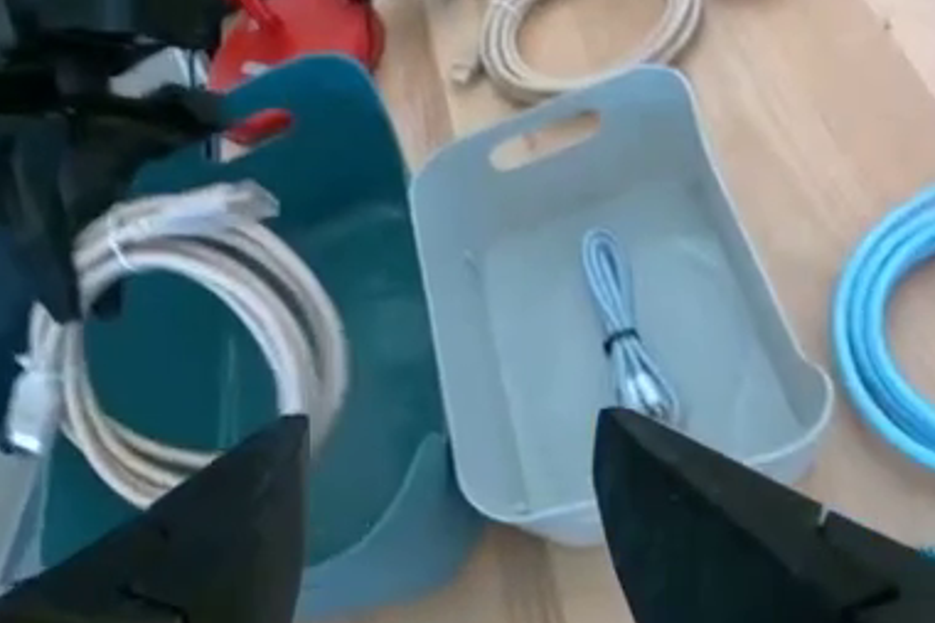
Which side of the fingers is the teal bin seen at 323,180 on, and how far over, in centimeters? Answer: left 4.3 cm
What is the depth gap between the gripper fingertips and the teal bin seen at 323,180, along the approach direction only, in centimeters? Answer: approximately 39.3 cm
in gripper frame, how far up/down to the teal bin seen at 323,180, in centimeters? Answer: down 4.4 cm
